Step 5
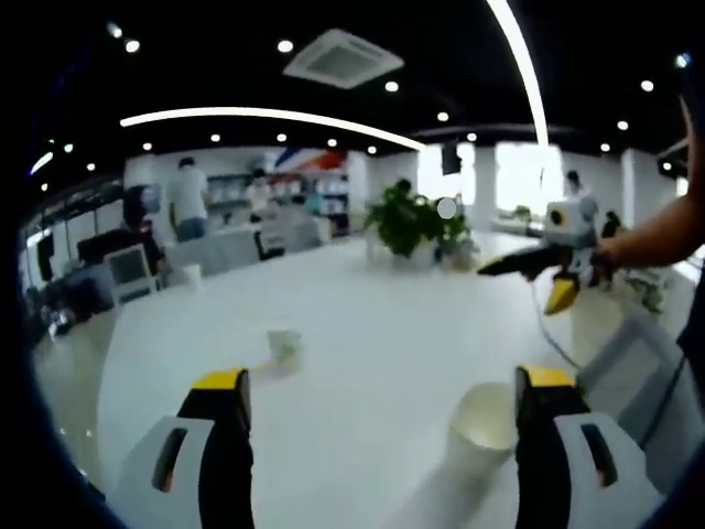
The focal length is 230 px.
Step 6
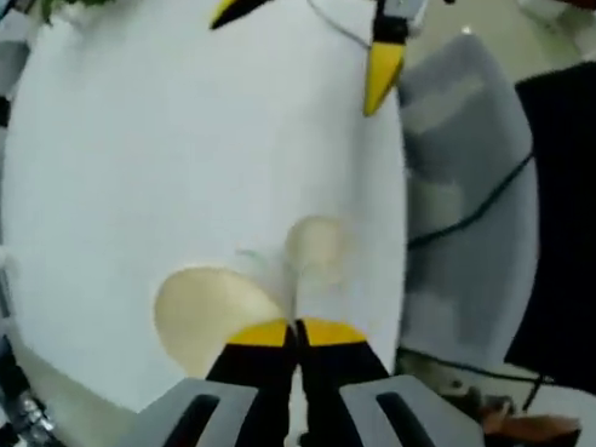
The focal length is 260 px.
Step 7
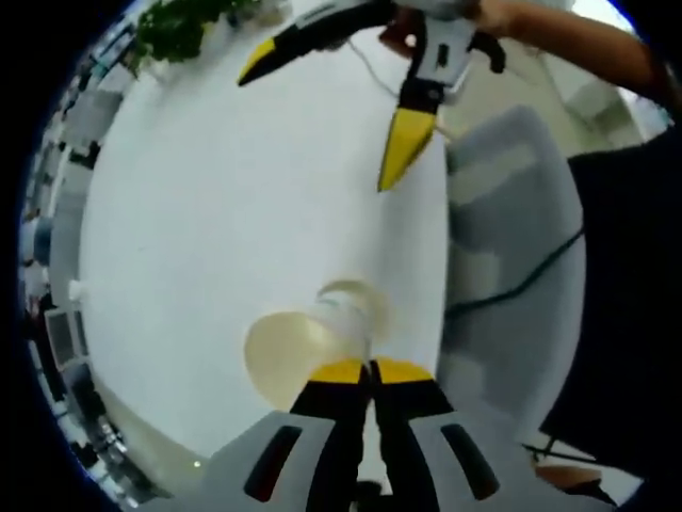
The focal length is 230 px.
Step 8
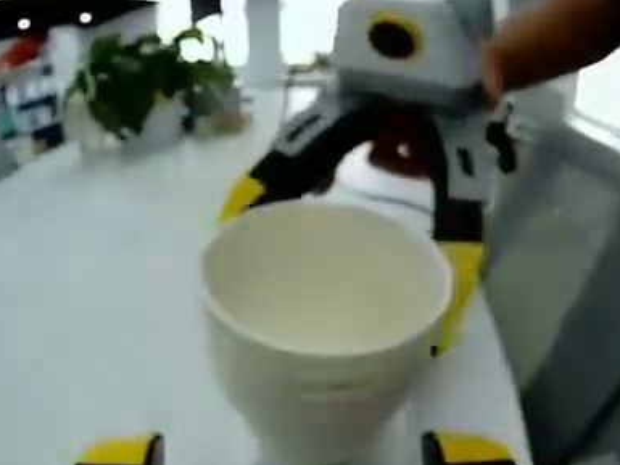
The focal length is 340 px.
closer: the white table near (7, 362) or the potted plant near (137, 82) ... The white table
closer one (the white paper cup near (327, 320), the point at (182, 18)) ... The white paper cup near (327, 320)
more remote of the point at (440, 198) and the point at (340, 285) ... The point at (440, 198)
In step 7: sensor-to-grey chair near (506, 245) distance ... 0.26 metres
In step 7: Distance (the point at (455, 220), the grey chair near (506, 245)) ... 0.10 metres
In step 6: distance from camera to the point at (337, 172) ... 0.35 metres
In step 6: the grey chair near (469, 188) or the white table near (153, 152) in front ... The grey chair
